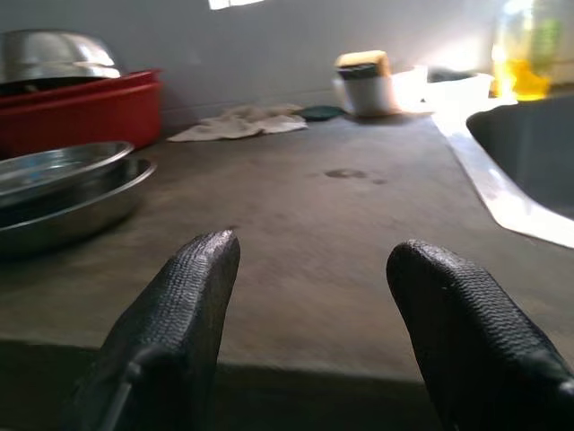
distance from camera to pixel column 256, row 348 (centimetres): 14.7
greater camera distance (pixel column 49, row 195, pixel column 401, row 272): pixel column 49, row 195
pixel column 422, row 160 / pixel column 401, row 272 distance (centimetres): 26.2
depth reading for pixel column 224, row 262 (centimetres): 8.9
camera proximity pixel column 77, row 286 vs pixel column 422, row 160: pixel column 77, row 286
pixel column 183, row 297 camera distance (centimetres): 6.5
